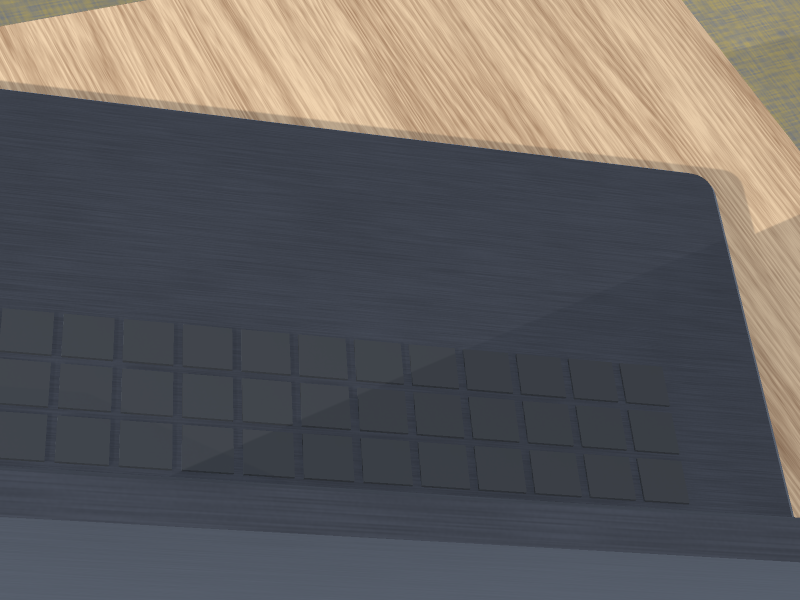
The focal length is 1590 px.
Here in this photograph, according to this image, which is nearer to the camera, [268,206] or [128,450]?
[128,450]

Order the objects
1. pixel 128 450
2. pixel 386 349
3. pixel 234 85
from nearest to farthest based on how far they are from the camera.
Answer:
pixel 128 450 < pixel 386 349 < pixel 234 85

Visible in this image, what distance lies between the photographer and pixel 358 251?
1.810 ft

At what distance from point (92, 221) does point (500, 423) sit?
152 millimetres

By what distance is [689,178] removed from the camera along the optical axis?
2.021ft

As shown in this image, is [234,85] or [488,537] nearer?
[488,537]

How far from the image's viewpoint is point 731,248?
617mm

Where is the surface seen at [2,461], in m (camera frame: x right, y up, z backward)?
(-0.118, -0.048, -0.469)

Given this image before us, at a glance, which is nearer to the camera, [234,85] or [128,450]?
[128,450]

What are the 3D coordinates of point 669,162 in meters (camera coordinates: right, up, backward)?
(0.108, 0.055, -0.636)

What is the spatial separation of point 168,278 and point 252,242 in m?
0.03

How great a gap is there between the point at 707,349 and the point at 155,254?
0.649 feet

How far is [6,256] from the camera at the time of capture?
1.681ft

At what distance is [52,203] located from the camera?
53.0cm

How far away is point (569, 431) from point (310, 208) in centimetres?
12.0

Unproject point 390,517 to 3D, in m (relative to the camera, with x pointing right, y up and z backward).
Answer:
(-0.002, -0.035, -0.255)

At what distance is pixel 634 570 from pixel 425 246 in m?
0.29

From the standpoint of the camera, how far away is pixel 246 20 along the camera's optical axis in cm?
62.1

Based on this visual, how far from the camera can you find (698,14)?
6.920ft

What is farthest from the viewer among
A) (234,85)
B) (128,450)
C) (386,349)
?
(234,85)

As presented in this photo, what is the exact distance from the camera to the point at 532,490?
0.51 metres

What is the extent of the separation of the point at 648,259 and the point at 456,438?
0.12 meters

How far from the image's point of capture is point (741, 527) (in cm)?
27.1
